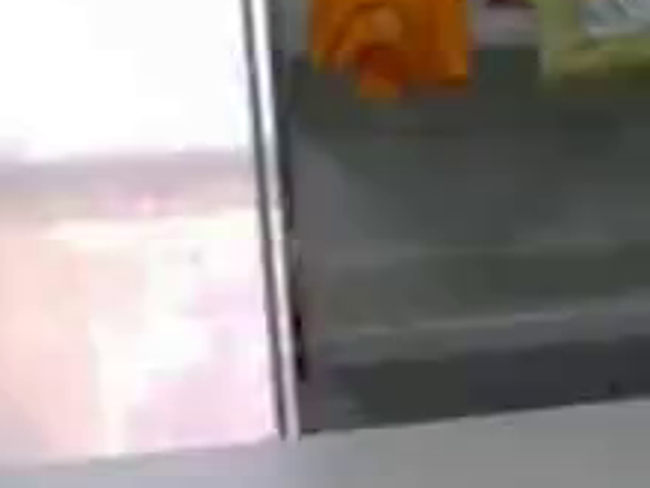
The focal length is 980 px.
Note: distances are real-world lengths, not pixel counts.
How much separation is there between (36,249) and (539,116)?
874 millimetres

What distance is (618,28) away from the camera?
45.64 inches

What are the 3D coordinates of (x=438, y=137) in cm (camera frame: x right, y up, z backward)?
(17.8, 16.1, -153.7)

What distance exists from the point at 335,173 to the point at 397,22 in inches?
17.04

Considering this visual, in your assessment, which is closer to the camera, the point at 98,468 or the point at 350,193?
the point at 98,468

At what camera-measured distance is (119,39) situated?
1.675m

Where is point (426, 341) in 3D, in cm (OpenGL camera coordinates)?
(12.4, -11.9, -116.7)

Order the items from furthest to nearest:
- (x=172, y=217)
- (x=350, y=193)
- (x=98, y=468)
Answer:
1. (x=172, y=217)
2. (x=350, y=193)
3. (x=98, y=468)

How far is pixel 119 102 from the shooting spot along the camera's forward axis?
5.532 feet

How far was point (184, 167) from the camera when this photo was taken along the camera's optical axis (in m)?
1.700

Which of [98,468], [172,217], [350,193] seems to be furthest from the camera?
[172,217]

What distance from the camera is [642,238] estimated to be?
1590 millimetres

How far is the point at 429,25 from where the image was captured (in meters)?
1.134

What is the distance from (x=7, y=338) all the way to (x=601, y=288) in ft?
3.382

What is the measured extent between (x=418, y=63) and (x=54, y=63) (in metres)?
0.782

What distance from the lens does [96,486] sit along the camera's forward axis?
0.559 metres

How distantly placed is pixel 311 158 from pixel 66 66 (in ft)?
1.525

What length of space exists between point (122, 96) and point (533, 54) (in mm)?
777

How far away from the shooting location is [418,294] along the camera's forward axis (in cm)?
134.2

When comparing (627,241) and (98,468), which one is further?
(627,241)

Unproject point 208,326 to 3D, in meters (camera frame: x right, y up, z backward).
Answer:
(-0.204, -0.149, -1.735)

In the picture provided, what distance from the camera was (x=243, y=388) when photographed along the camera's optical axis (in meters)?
1.745

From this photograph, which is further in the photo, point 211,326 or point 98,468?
point 211,326
